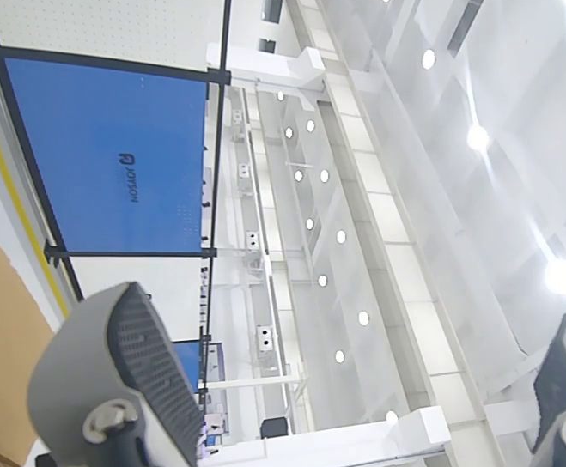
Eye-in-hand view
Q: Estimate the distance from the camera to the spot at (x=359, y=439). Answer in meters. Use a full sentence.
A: Along the camera's viewing axis, the spot at (x=359, y=439) is 4.83 metres out.
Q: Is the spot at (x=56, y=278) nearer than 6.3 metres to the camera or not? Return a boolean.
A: True
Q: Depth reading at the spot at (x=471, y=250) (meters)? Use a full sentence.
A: The z-distance from the camera to the spot at (x=471, y=250) is 4.96 metres.
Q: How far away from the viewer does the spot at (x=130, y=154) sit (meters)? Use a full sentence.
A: From the viewpoint of this photo, the spot at (x=130, y=154) is 2.59 metres away.
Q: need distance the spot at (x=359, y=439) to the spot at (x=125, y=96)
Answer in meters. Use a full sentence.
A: The segment joining the spot at (x=359, y=439) and the spot at (x=125, y=96) has a length of 4.47 metres.
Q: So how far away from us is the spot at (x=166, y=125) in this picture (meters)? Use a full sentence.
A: The camera is separated from the spot at (x=166, y=125) by 2.49 metres.
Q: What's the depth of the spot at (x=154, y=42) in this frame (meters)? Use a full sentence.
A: The spot at (x=154, y=42) sits 2.20 metres from the camera.
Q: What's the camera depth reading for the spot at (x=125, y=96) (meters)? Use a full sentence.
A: The estimated depth of the spot at (x=125, y=96) from the camera is 2.35 metres.
